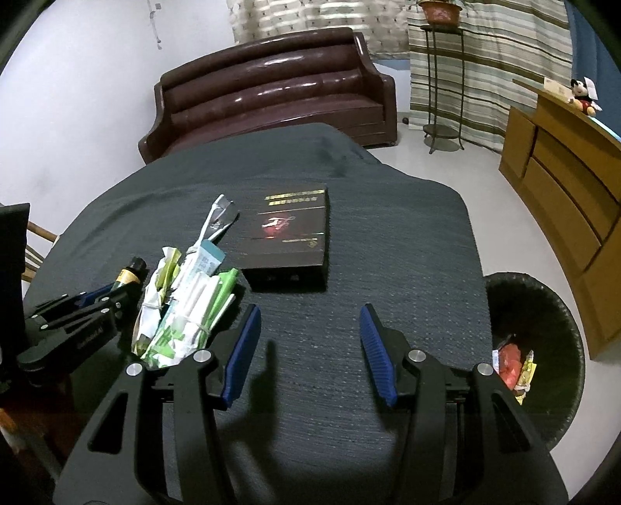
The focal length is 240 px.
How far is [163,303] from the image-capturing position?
0.522ft

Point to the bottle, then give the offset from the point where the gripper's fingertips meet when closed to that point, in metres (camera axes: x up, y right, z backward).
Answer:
(129, 272), offset (0.017, -0.167, -0.043)

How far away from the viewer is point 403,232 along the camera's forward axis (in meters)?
0.178

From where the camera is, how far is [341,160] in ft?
1.125

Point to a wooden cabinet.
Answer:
(562, 175)

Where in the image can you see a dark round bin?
(551,310)

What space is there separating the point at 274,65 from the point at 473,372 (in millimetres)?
2105

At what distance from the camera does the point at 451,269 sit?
14.7 cm

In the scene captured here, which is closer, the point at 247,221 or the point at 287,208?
the point at 287,208

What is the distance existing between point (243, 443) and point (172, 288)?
127 millimetres

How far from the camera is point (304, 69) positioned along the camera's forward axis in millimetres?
1523

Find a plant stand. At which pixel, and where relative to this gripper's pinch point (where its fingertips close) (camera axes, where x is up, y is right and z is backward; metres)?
[442,131], offset (0.899, 0.945, -1.253)

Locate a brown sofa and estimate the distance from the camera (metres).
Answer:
(271,93), 1.552 metres

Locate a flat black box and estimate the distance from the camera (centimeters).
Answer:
[289,233], 16.5 centimeters

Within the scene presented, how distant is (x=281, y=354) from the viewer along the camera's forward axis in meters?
0.130

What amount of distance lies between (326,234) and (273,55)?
6.786 feet

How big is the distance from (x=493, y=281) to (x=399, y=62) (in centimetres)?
209.4

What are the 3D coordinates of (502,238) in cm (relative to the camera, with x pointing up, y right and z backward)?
(6.1, 88.1, -84.5)

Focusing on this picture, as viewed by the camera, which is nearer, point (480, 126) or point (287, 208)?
point (287, 208)

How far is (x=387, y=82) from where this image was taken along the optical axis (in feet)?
3.921

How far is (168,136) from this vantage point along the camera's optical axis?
4.956ft

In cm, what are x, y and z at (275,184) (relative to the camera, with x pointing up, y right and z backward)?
(7.4, -4.0, -25.8)
